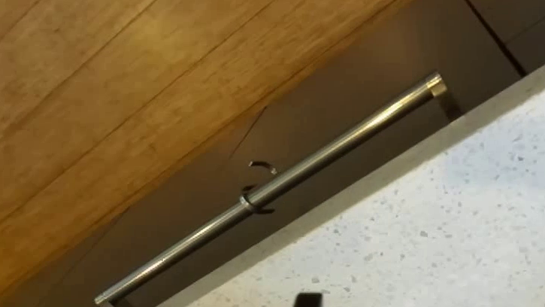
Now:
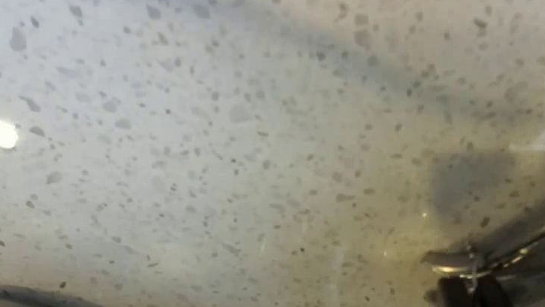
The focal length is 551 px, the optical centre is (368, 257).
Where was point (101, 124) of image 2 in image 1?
[380, 295]
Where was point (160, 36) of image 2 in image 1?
[431, 273]
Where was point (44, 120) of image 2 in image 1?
[354, 286]
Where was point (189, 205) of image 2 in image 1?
out of view
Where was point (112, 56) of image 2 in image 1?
[405, 273]
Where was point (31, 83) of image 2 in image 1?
[361, 272]
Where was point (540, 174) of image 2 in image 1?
out of view
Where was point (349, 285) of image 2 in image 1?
out of view
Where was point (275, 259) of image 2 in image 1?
out of view
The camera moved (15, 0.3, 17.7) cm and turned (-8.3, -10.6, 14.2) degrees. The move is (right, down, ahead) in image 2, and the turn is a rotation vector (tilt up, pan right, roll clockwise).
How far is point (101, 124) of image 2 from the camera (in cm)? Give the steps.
In image 1: (380, 295)
Lens distortion: small
Without the rotation = (380, 295) rotated by (8.3, 10.6, -14.2) degrees = (482, 199)
Parallax in x = 482 - 101 = 381 px
Pixels from centre = 482 - 368 = 114 px
Depth = (focal length · move right - pixels from centre · move ahead) / parallax = (551 · 15 - 114 · 17.7) / 381 = (8265 - 2017.8) / 381 = 6247.2 / 381 = 16.4 cm
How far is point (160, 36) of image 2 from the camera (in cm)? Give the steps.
In image 1: (431, 273)
Lens distortion: small
Without the rotation = (431, 273) rotated by (8.3, 10.6, -14.2) degrees = (530, 163)
Parallax in x = 530 - 160 = 370 px
Pixels from centre = 530 - 368 = 162 px
Depth = (focal length · move right - pixels from centre · move ahead) / parallax = (551 · 15 - 162 · 17.7) / 370 = (8265 - 2867.4) / 370 = 5397.6 / 370 = 14.6 cm
